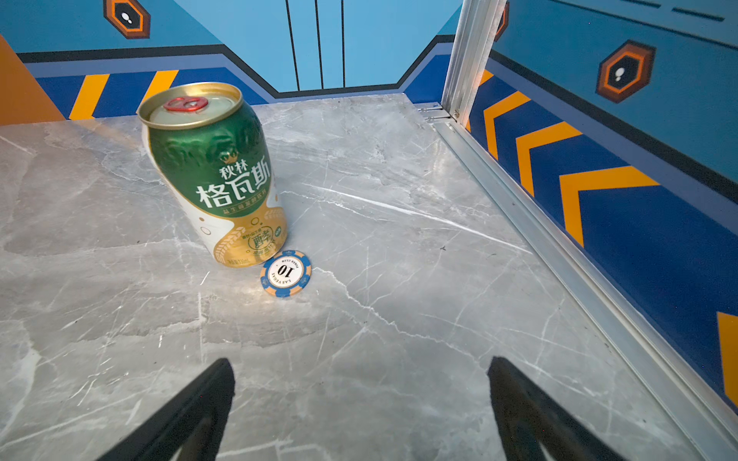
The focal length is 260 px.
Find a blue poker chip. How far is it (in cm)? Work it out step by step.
Position in the image: (288, 269)
Endpoints: (264, 288), (308, 259)
Size in the image = √((308 − 264)² + (288 − 259)²) = 53 px
Real size ≈ 4.0 cm
Depth = focal length × real size / size in the image = 260 × 4.0 / 53 = 19.6 cm
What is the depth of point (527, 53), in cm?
32.7
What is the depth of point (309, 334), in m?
0.180
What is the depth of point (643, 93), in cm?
22.4
